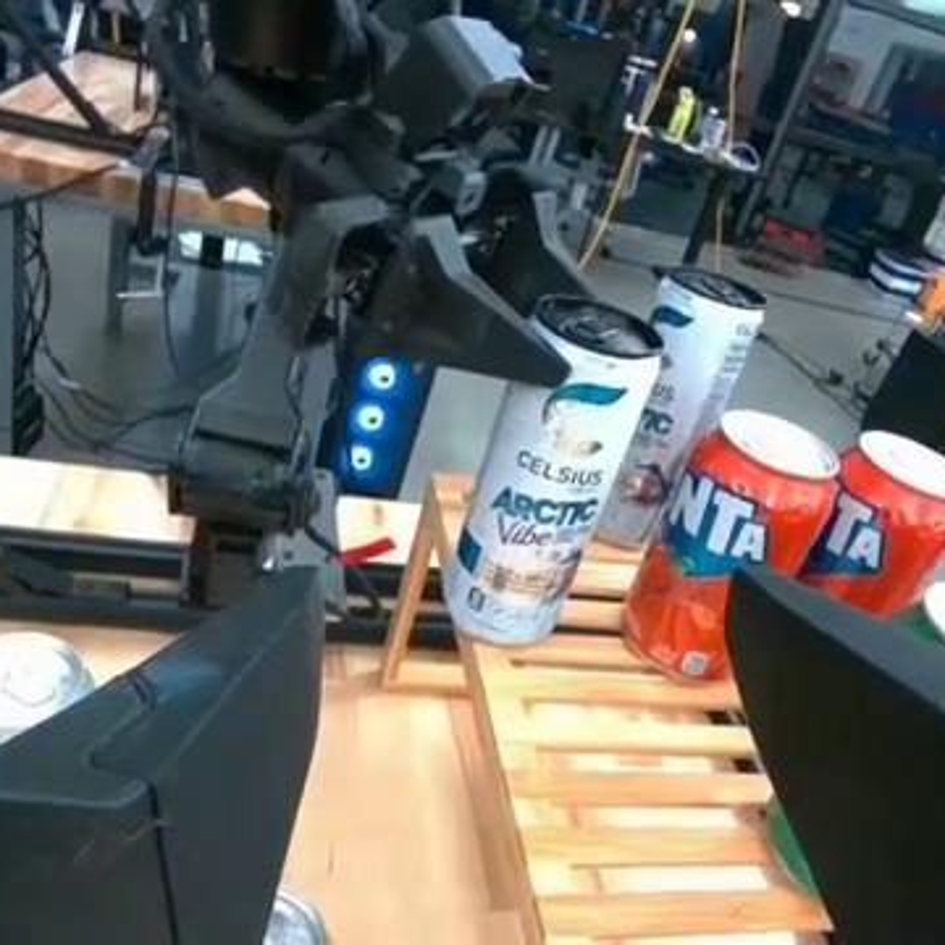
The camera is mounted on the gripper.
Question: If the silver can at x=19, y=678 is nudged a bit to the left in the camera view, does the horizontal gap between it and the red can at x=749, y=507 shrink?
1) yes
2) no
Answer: 2

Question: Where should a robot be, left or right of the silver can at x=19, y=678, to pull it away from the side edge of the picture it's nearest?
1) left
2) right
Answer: 2

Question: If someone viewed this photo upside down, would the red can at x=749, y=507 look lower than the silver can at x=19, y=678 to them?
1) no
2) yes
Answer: 2

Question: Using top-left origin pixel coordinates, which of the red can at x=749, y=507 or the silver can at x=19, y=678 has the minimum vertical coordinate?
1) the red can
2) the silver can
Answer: 1

